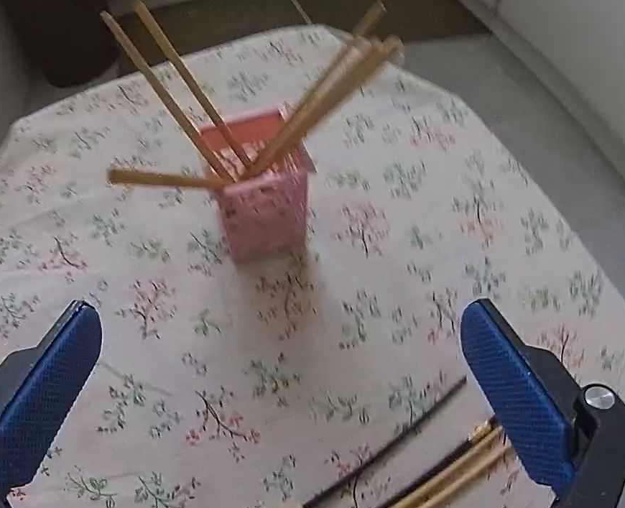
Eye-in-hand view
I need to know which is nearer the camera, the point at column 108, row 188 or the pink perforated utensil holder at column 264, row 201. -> That's the pink perforated utensil holder at column 264, row 201.
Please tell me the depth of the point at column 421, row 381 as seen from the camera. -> I'd estimate 33.4 cm.
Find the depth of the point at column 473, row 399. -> Roughly 32.4 cm from the viewpoint.
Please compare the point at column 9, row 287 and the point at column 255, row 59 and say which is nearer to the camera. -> Closer: the point at column 9, row 287
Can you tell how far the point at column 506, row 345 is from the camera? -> It's roughly 9.2 cm from the lens.
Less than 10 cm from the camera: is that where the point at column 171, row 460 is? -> no
